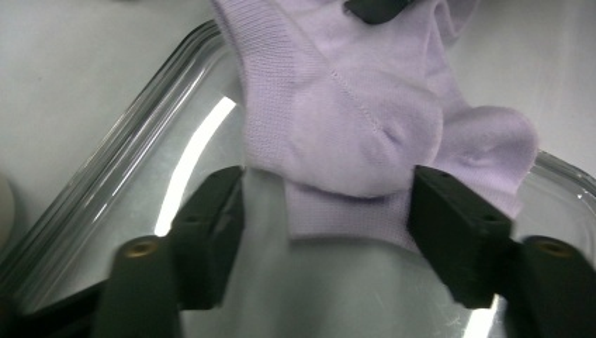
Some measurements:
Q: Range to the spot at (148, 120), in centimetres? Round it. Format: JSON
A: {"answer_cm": 12}
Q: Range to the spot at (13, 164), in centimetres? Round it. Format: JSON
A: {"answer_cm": 11}
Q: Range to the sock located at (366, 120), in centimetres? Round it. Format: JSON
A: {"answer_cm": 10}
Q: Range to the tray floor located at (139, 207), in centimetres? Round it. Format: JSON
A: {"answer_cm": 11}
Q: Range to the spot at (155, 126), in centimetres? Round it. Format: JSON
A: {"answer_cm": 12}
